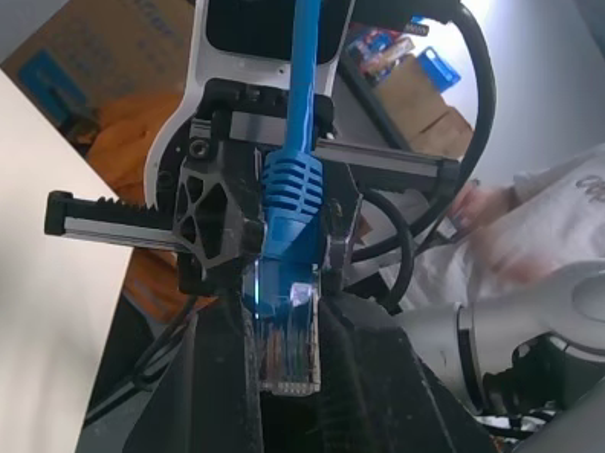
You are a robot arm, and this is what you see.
viewer distance to the spot at column 74, row 360 = 365 mm.
depth at the spot at column 588, row 267 = 343 mm.
the spot at column 509, row 215 observed depth = 1044 mm.
distance camera to the spot at column 309, row 351 = 97 mm.
closest between the spot at column 532, row 404 and the spot at column 100, row 260 = The spot at column 532, row 404.
estimated depth of the spot at column 268, row 28 = 177 mm.
range the spot at column 74, row 360 to the spot at column 588, row 267 = 305 mm.
